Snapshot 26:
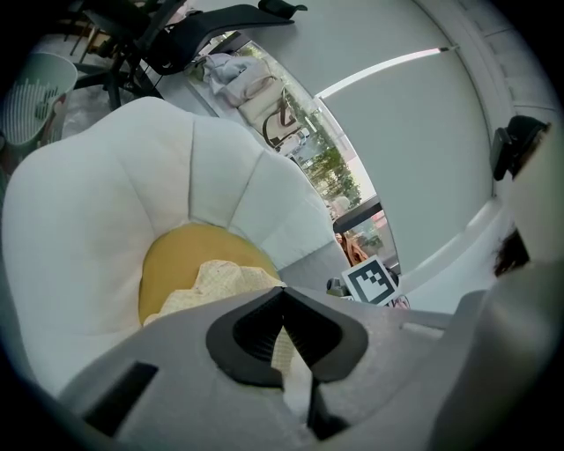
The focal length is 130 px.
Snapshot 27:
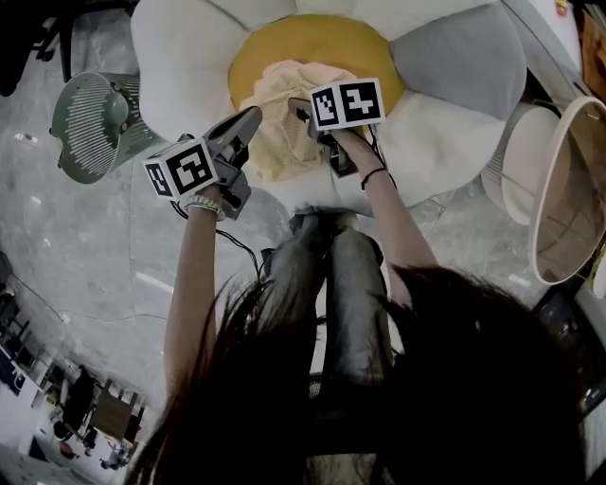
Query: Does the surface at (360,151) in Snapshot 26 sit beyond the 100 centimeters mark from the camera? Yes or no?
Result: No.
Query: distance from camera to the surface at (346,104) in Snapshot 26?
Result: Roughly 58.6 centimeters.
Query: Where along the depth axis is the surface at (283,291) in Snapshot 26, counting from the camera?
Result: Roughly 9.7 centimeters.
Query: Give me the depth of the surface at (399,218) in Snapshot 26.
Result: Roughly 83.2 centimeters.
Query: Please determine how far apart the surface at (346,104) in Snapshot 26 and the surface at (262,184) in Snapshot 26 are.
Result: Roughly 73.8 centimeters.
